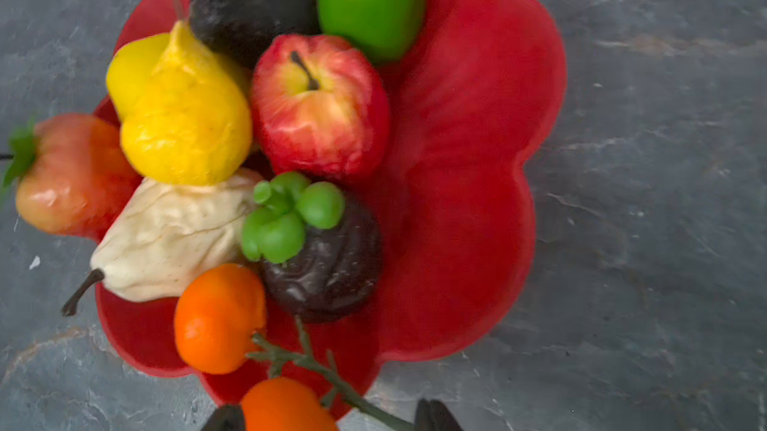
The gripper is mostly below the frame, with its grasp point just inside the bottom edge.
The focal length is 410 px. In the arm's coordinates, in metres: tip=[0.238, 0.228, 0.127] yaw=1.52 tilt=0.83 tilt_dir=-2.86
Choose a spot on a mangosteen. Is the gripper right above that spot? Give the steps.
Mangosteen: at (329, 260)
Where the gripper would land: (404, 370)
Offset right in the picture ≈ -0.019 m
Offset up in the picture ≈ 0.044 m
Picture right, in the arm's axes = (cos(yaw), sin(yaw)) = (cos(1.52), sin(1.52)) = (0.051, 0.999)
Picture up, in the arm's axes = (-sin(yaw), cos(yaw)) = (-0.999, 0.051)
Move = offset right × picture right + offset up × picture up = -0.019 × (0.051, 0.999) + 0.044 × (-0.999, 0.051) = (-0.045, -0.017) m
Goal = tip + move = (0.238, 0.228) + (-0.045, -0.017) = (0.193, 0.211) m
Distance to move = √((-0.045)² + (-0.017)²) = 0.048 m
Lined up (within 0.02 m)? 0.048 ≥ 0.02, so no
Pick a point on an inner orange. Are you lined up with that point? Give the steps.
Inner orange: at (219, 319)
Where the gripper would land: (404, 370)
Offset right in the picture ≈ -0.063 m
Offset up in the picture ≈ 0.023 m
Picture right, in the arm's axes = (cos(yaw), sin(yaw)) = (cos(1.52), sin(1.52)) = (0.051, 0.999)
Picture up, in the arm's axes = (-sin(yaw), cos(yaw)) = (-0.999, 0.051)
Move = offset right × picture right + offset up × picture up = -0.063 × (0.051, 0.999) + 0.023 × (-0.999, 0.051) = (-0.026, -0.062) m
Goal = tip + move = (0.238, 0.228) + (-0.026, -0.062) = (0.212, 0.166) m
Distance to move = √((-0.026)² + (-0.062)²) = 0.067 m
Lined up (within 0.02 m)? 0.067 ≥ 0.02, so no
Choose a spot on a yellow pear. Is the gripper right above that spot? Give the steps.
Yellow pear: at (185, 127)
Where the gripper would land: (404, 370)
Offset right in the picture ≈ -0.065 m
Offset up in the picture ≈ 0.089 m
Picture right, in the arm's axes = (cos(yaw), sin(yaw)) = (cos(1.52), sin(1.52)) = (0.051, 0.999)
Picture up, in the arm's axes = (-sin(yaw), cos(yaw)) = (-0.999, 0.051)
Move = offset right × picture right + offset up × picture up = -0.065 × (0.051, 0.999) + 0.089 × (-0.999, 0.051) = (-0.092, -0.060) m
Goal = tip + move = (0.238, 0.228) + (-0.092, -0.060) = (0.146, 0.168) m
Distance to move = √((-0.092)² + (-0.060)²) = 0.110 m
Lined up (within 0.02 m)? 0.110 ≥ 0.02, so no
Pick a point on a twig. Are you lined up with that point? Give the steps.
Twig: at (326, 375)
Where the gripper would land: (404, 370)
Offset right in the picture ≈ -0.021 m
Offset up in the picture ≈ 0.003 m
Picture right, in the arm's axes = (cos(yaw), sin(yaw)) = (cos(1.52), sin(1.52)) = (0.051, 0.999)
Picture up, in the arm's axes = (-sin(yaw), cos(yaw)) = (-0.999, 0.051)
Move = offset right × picture right + offset up × picture up = -0.021 × (0.051, 0.999) + 0.003 × (-0.999, 0.051) = (-0.004, -0.021) m
Goal = tip + move = (0.238, 0.228) + (-0.004, -0.021) = (0.234, 0.207) m
Distance to move = √((-0.004)² + (-0.021)²) = 0.021 m
Lined up (within 0.02 m)? 0.021 ≥ 0.02, so no
